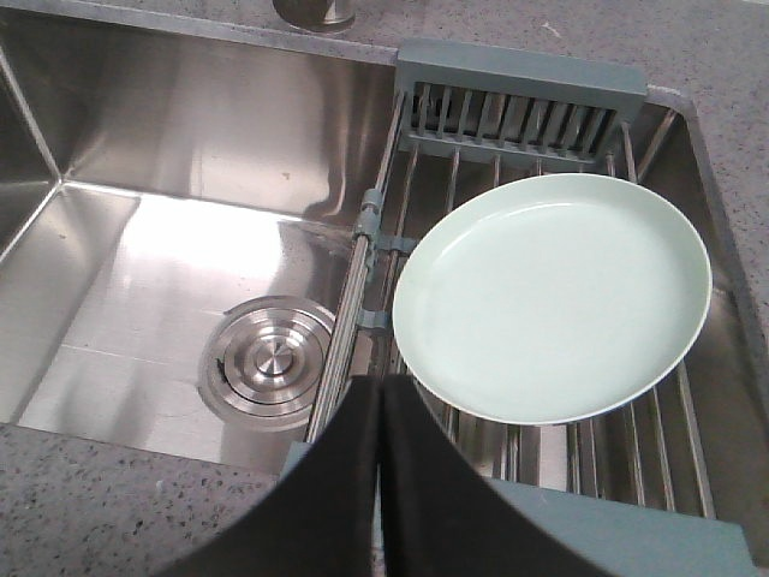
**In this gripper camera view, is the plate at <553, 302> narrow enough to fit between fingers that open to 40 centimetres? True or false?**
true

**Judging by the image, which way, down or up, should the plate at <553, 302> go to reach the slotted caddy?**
up

